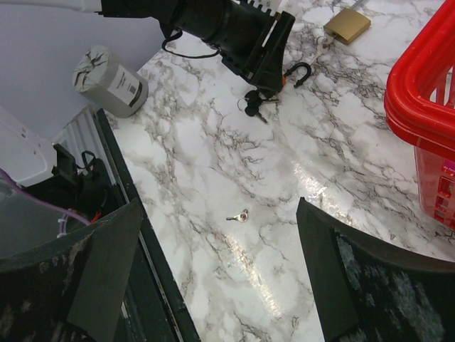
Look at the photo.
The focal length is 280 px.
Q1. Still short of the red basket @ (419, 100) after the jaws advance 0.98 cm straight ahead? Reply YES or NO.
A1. YES

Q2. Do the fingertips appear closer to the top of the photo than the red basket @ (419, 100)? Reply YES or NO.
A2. NO

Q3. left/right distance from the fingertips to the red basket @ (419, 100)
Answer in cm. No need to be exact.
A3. 9 cm to the right

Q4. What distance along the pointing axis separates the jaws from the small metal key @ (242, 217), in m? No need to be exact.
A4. 0.13 m

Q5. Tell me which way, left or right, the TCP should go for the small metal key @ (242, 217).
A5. Right

